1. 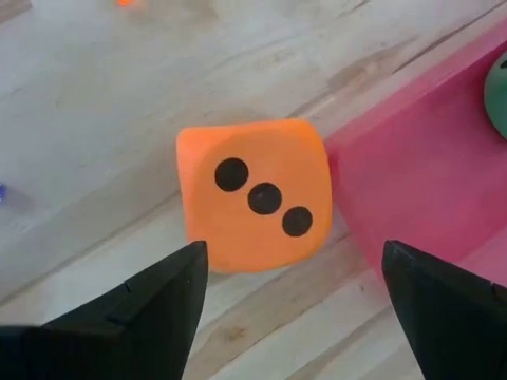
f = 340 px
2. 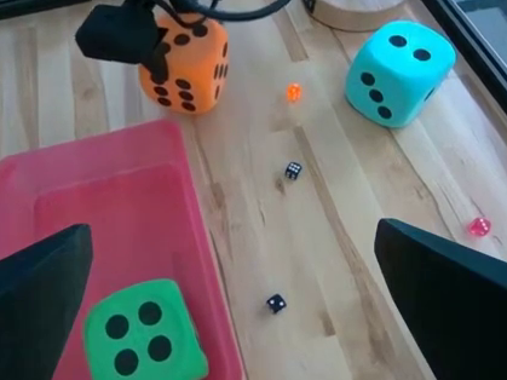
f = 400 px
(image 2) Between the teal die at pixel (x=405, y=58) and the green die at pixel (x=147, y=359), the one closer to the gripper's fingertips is the green die.
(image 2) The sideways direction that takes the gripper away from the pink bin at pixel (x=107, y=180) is right.
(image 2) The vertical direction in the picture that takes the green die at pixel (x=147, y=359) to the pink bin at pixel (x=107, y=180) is up.
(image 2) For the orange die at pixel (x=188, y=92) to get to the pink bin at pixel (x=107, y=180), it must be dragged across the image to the left.
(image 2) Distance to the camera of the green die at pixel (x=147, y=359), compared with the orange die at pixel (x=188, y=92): closer.
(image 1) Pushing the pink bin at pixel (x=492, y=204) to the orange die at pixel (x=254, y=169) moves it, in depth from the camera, closer
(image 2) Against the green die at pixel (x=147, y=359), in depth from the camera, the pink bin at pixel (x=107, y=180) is farther.
